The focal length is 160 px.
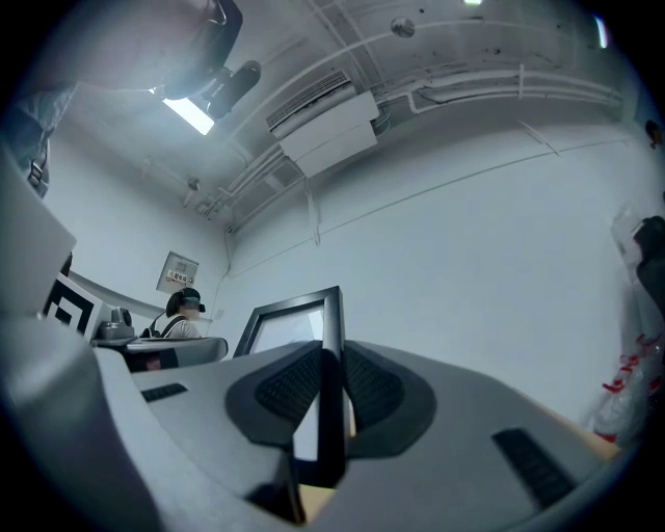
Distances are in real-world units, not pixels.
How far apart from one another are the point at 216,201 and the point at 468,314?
2.554 m

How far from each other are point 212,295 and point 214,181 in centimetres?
138.8

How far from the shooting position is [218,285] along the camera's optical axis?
174.6 cm

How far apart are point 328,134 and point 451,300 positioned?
1417 millimetres

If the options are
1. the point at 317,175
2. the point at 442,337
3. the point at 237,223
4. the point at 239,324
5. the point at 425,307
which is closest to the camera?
the point at 442,337

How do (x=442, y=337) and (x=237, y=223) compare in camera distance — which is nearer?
(x=442, y=337)

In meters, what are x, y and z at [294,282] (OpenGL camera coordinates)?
(-0.298, -0.131, -1.161)

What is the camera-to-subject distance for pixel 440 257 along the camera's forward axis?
2.353 feet

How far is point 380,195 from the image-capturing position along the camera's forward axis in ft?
3.556

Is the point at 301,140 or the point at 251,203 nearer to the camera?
the point at 301,140

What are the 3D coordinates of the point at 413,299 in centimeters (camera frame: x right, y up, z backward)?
(38.7, -17.2, -71.2)

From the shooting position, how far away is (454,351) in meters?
0.523

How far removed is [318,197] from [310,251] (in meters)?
0.629

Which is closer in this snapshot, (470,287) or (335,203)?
(470,287)

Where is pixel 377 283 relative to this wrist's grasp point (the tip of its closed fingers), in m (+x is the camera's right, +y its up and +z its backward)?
(0.248, -0.048, -0.735)

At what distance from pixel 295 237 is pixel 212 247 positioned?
136.5 cm

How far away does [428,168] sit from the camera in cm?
95.8

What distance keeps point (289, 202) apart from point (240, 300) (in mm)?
1214

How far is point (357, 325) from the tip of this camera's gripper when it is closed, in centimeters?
75.8

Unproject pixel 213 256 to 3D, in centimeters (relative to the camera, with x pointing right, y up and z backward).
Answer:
(-160.5, 11.6, -178.9)

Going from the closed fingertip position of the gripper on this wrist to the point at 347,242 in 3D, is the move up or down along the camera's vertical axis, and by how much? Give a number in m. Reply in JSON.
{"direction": "up", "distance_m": 0.205}

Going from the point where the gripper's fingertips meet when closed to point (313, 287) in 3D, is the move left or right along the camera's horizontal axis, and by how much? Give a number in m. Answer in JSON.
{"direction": "left", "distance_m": 0.134}

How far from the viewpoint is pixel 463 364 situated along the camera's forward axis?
18.90 inches

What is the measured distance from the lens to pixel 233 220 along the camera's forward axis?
6.556 feet

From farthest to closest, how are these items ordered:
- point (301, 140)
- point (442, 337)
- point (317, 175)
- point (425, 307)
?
point (317, 175) → point (301, 140) → point (425, 307) → point (442, 337)

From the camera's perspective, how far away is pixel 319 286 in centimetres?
102.9

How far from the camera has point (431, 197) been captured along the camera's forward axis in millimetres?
864
